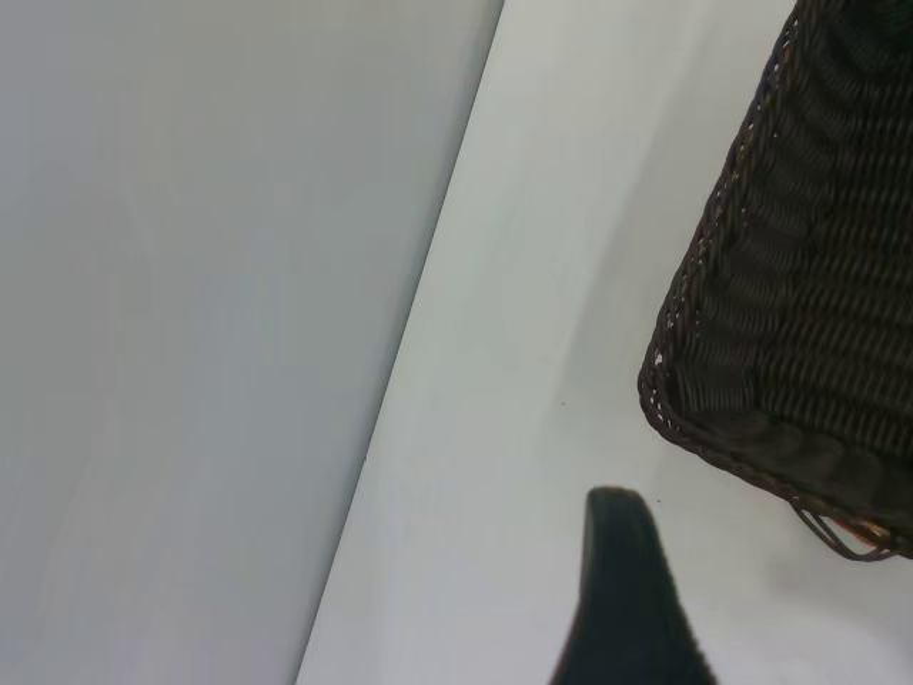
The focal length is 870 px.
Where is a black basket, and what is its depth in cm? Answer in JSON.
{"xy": [799, 328], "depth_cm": 52.4}
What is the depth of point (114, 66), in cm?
53.1
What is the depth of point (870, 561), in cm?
54.7
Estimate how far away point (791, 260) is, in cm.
52.4
